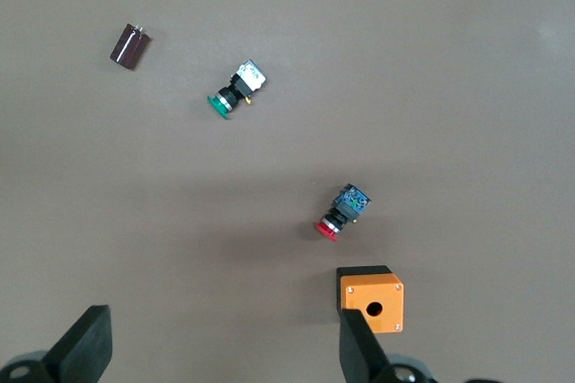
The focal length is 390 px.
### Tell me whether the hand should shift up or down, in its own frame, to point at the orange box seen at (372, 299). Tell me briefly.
Move the gripper down.

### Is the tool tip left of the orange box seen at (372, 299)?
yes

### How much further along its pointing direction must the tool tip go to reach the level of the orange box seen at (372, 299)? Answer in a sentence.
The forward distance from the fingertips along the approach axis to the orange box seen at (372, 299) is 33.7 cm.

